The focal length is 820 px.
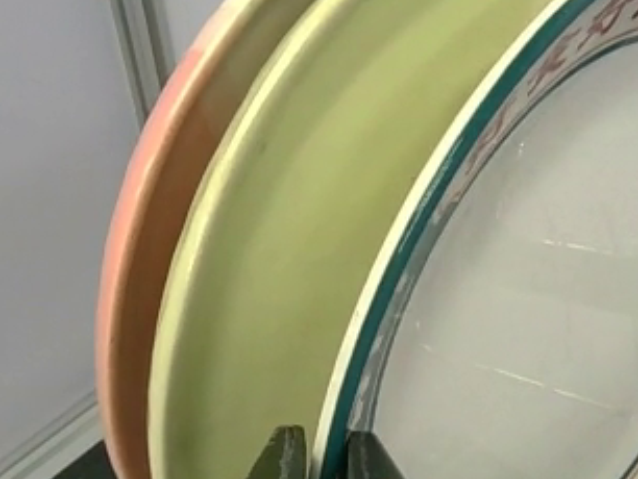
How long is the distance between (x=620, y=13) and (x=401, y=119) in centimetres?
5.6

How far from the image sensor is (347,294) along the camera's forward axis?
0.494 ft

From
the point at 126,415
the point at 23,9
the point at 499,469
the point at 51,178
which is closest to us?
the point at 126,415

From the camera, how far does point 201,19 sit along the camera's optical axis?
634 millimetres

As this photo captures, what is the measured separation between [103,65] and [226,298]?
562 millimetres

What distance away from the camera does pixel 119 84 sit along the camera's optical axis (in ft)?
2.239

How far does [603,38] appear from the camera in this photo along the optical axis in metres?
0.174

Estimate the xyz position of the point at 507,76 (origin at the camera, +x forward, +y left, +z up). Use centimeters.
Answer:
(12.4, -2.8, 2.4)

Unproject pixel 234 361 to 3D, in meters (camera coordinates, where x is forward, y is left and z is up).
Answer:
(0.148, 0.015, -0.022)

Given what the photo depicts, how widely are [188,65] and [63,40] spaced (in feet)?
1.722

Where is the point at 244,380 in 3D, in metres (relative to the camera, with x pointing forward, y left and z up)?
(0.150, 0.014, -0.026)

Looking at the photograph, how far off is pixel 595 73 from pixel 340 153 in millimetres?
74

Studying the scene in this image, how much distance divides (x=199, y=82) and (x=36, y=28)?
0.517 metres

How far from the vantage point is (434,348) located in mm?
190

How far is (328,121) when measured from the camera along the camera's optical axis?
0.142 m

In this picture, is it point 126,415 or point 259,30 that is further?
point 126,415

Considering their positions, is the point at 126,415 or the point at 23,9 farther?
the point at 23,9

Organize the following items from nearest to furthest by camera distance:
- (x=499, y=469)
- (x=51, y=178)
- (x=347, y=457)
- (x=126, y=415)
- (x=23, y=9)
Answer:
(x=347, y=457)
(x=126, y=415)
(x=499, y=469)
(x=23, y=9)
(x=51, y=178)

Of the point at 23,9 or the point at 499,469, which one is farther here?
the point at 23,9

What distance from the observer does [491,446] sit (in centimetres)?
21.6

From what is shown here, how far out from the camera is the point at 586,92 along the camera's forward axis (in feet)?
0.612

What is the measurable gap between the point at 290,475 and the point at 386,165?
58mm

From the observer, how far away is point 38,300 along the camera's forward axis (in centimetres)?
70.1
